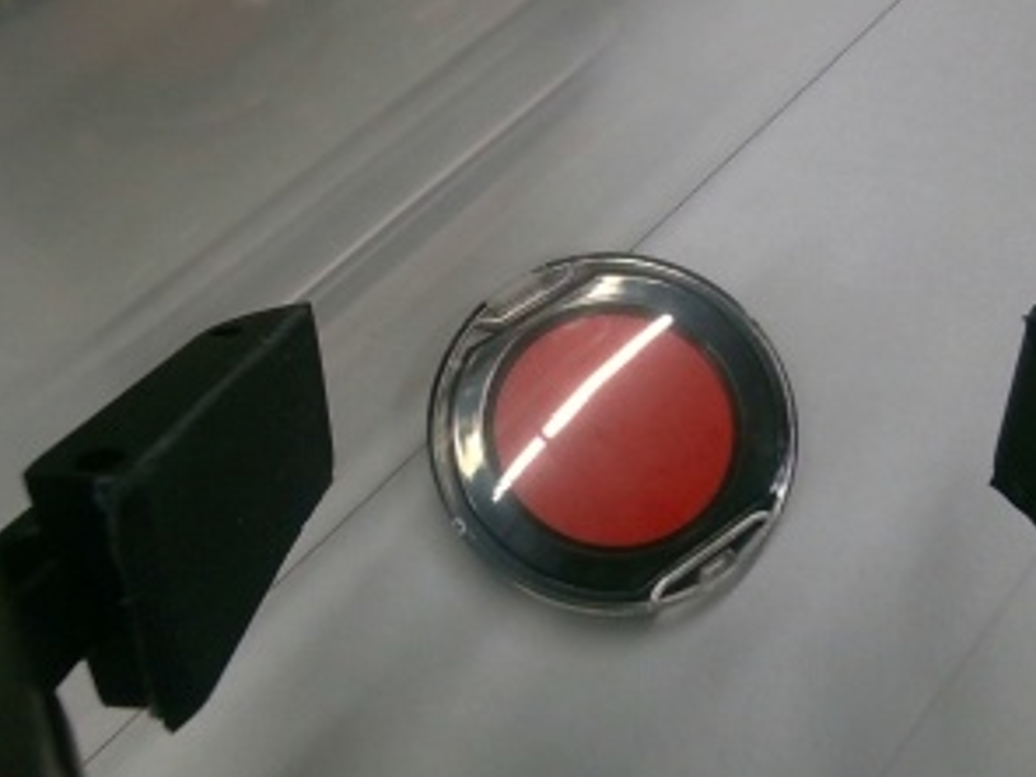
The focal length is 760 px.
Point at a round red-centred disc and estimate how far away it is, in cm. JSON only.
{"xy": [614, 411], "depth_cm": 12.9}
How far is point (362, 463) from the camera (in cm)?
12.9
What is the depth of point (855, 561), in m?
0.132
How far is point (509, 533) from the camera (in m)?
0.121
